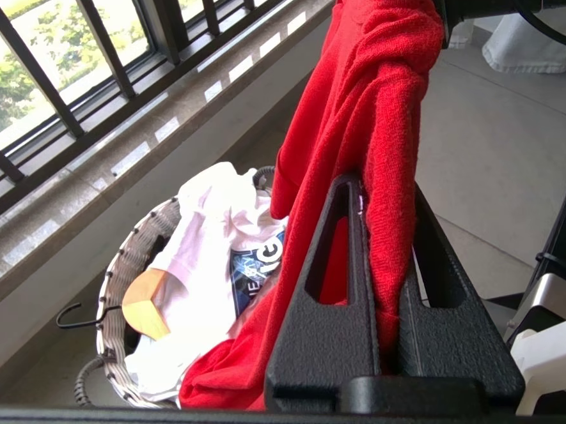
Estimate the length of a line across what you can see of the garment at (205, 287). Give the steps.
Actual size ≈ 37.7 cm
Opposite edges: (162, 399), (252, 169)
Size in pixels = √((252 − 162)² + (399 − 169)²) = 247 px
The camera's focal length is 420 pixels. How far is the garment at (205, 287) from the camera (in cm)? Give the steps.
Distance from the camera = focal length × actual size ÷ size in pixels = 420 × 37.7 ÷ 247 = 64.1 cm
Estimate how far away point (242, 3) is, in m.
1.060
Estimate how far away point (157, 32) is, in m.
0.877
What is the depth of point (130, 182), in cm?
84.7
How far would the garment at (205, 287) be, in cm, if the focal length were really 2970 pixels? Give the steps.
Distance from the camera = focal length × actual size ÷ size in pixels = 2970 × 37.7 ÷ 247 = 453.3 cm
